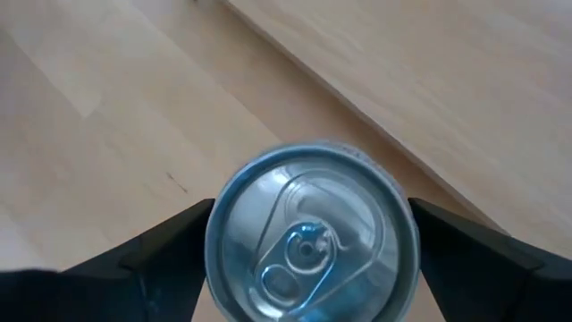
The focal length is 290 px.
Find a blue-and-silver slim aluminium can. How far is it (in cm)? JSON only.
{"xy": [313, 242], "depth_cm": 8.0}
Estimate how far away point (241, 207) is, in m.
0.085
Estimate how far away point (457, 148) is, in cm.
14.4
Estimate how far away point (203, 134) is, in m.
0.212
